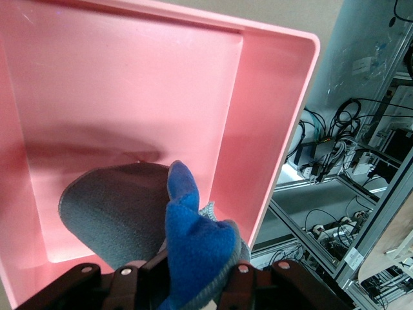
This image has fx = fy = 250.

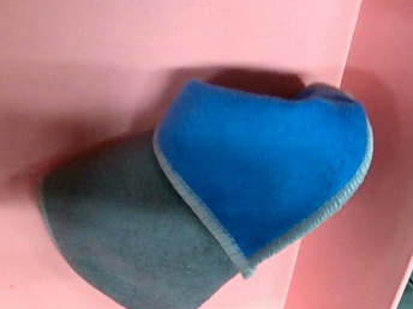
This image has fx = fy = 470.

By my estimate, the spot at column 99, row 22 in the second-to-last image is 21.4 cm from the camera.
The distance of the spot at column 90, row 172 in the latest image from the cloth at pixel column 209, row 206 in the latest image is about 7.0 cm.
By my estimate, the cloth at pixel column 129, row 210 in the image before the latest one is 19.7 cm from the camera.
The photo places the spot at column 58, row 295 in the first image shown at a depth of 9.0 cm.
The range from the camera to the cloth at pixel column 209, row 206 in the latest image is 22.6 cm.
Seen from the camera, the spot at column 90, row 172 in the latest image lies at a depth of 25.4 cm.
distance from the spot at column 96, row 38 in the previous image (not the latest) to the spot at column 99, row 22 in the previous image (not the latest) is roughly 1.4 cm
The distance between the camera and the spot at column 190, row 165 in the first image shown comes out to 33.6 cm.
